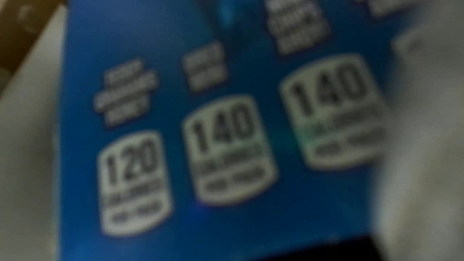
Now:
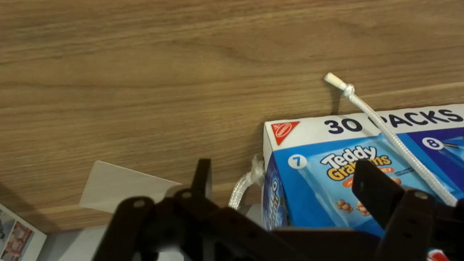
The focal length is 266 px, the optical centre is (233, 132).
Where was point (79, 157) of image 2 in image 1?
out of view
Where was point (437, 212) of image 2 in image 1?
on the gripper
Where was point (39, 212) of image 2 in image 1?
out of view
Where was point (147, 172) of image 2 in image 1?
out of view
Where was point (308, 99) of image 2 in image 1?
out of view
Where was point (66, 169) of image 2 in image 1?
out of view
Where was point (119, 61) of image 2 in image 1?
out of view
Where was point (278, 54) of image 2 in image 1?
out of view
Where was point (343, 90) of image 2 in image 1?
out of view
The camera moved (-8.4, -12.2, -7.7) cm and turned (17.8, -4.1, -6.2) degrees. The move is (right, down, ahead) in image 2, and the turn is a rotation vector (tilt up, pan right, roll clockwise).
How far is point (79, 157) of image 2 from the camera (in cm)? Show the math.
Match in image 1: out of view, so can't triangulate
Depth ≈ 27.8 cm
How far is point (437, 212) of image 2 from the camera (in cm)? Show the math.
Match in image 1: it moves with the camera, so can't triangulate
Depth ≈ 11.1 cm
